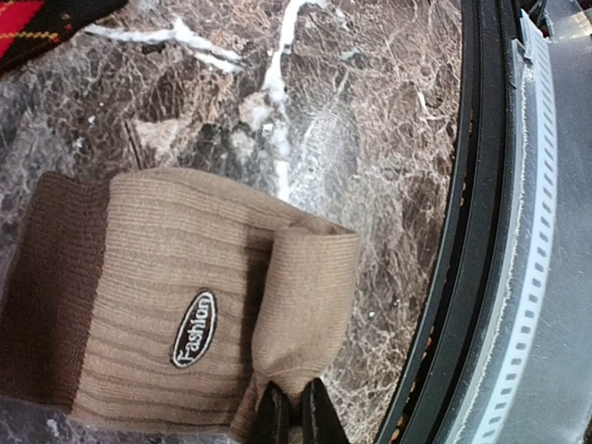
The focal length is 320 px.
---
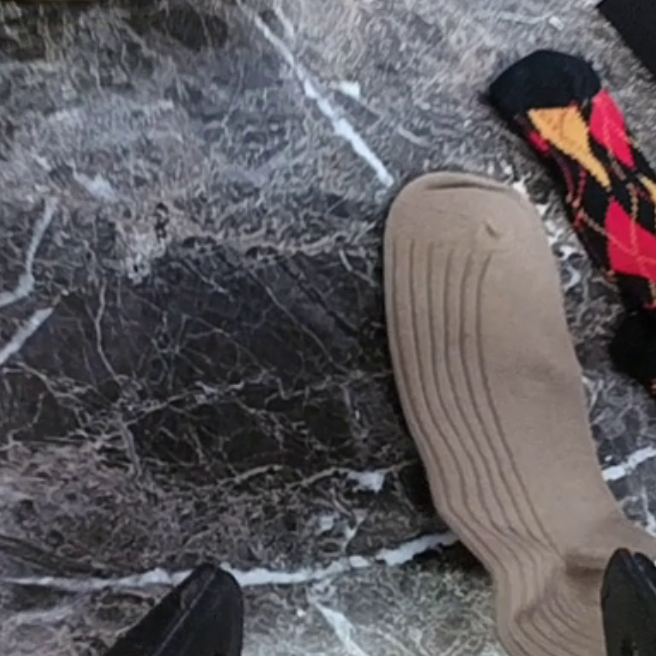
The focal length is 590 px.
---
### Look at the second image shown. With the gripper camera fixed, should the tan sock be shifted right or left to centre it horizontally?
left

